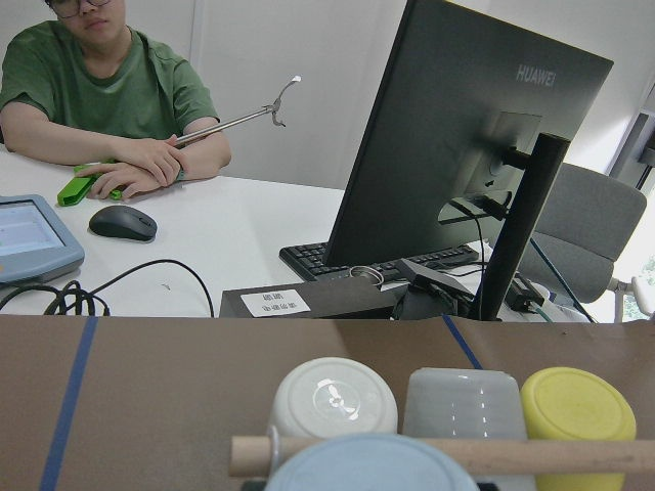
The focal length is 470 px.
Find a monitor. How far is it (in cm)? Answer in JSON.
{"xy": [474, 84], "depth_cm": 55.1}
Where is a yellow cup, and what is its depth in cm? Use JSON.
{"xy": [569, 403], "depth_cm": 25.3}
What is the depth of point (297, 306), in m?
0.614
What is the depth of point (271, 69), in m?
2.220
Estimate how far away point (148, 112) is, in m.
1.186
